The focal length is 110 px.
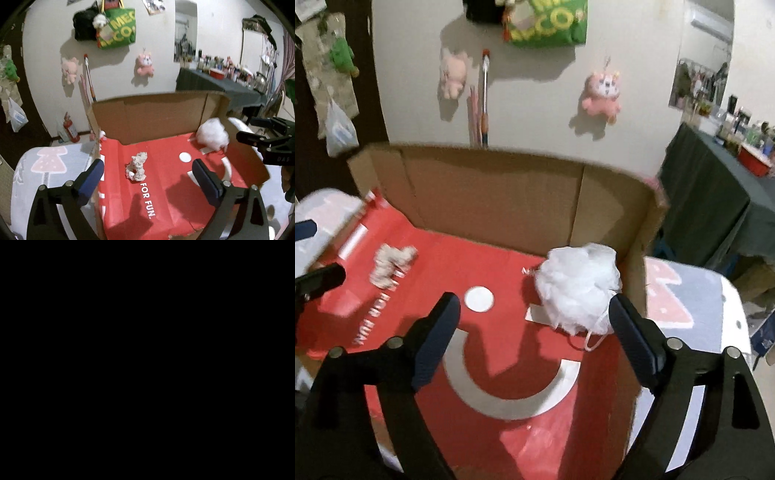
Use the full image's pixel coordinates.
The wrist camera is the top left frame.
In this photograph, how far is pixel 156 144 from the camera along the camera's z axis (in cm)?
30.5

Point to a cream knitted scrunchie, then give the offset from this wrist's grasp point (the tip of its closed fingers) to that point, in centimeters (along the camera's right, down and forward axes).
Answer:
(138,165), offset (-1.9, 3.7, 7.8)

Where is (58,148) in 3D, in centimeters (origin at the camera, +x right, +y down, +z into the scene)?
(-28.6, 6.5, 27.4)

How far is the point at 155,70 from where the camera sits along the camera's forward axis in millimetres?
1100

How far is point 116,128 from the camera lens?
0.26 metres

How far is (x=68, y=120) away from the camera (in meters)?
1.10

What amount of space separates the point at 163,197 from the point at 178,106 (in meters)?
0.21

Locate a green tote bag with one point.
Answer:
(118, 27)

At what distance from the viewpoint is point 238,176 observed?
20.6 centimetres

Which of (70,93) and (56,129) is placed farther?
(56,129)

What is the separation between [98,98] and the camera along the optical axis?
112.5 centimetres

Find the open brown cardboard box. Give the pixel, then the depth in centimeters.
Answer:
(158,118), 27.3 centimeters

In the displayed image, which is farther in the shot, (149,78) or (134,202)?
(149,78)

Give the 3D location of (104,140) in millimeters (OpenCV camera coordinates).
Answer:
(-102, 30, 255)

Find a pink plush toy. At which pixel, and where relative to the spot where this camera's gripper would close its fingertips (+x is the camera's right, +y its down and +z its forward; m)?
(145,64), offset (-0.021, -0.631, 0.814)

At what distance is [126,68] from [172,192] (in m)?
1.12

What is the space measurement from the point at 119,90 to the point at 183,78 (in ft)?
2.34

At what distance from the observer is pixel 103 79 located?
1012mm

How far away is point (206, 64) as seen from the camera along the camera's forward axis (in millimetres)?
932

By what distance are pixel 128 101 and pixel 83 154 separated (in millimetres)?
191
